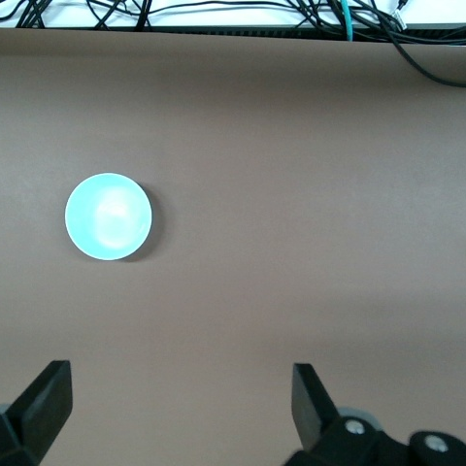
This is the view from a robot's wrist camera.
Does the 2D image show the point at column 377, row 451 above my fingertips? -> no
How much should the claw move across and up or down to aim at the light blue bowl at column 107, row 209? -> 13.7 centimeters to the left; 5.1 centimeters up
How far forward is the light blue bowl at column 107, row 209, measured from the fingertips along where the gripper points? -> 40.1 centimeters
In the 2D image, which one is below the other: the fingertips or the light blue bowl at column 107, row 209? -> the fingertips
